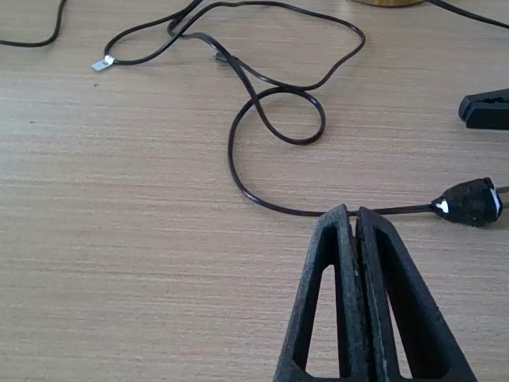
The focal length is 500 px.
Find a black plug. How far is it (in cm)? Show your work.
Pixel: (469, 205)
Edges: (438, 215), (500, 195)
Size in pixels = √((500 - 438)² + (215 - 195)²) = 65 px
True size ≈ 4.7 cm
Distance from the camera = focal length · true size / size in pixels = 500 · 4.7 / 65 = 36.2 cm
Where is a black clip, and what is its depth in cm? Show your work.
Pixel: (497, 109)
Edges: (503, 90), (503, 129)
Size in pixels = 129 - 90 = 39 px
True size ≈ 3.4 cm
Distance from the camera = focal length · true size / size in pixels = 500 · 3.4 / 39 = 43.6 cm
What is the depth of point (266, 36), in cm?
48.2
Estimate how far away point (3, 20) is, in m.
0.473
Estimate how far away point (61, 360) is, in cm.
29.8
